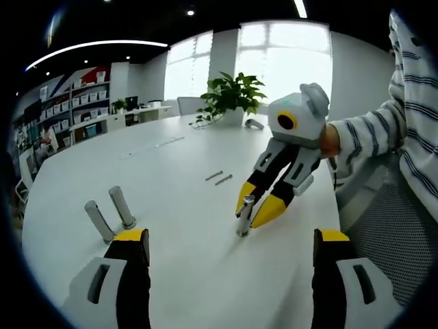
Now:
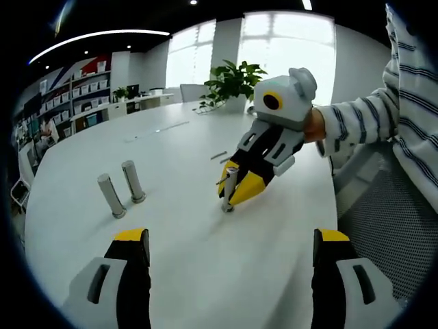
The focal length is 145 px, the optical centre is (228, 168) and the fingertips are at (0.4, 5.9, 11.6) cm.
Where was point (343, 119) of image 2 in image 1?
[356, 134]
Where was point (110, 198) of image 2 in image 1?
[99, 225]
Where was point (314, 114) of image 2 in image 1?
[328, 130]
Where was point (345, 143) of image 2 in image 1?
[357, 157]
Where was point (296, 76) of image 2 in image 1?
[308, 93]
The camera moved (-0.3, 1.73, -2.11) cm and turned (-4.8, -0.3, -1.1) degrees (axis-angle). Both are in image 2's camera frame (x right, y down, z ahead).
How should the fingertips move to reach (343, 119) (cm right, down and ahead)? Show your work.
Same point in image 1: (356, 134)
Lens distortion: too large to triangulate
Estimated depth ≈ 17.6 cm
Right of the camera ≈ 19.1 cm
Down from the camera ≈ -8.1 cm
From the fingertips = (right, down, depth) - fingertips = (19.1, -8.1, 17.6) - (0.4, 5.9, 11.6) = (18.7, -14.0, 6.0) cm
Between the fingers? no
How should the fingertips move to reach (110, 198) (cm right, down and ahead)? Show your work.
Same point in image 1: (99, 225)
Lens distortion: too large to triangulate
Estimated depth ≈ 14.0 cm
Right of the camera ≈ -15.5 cm
Down from the camera ≈ 3.9 cm
From the fingertips = (right, down, depth) - fingertips = (-15.5, 3.9, 14.0) - (0.4, 5.9, 11.6) = (-15.9, -2.0, 2.4) cm
Between the fingers? no
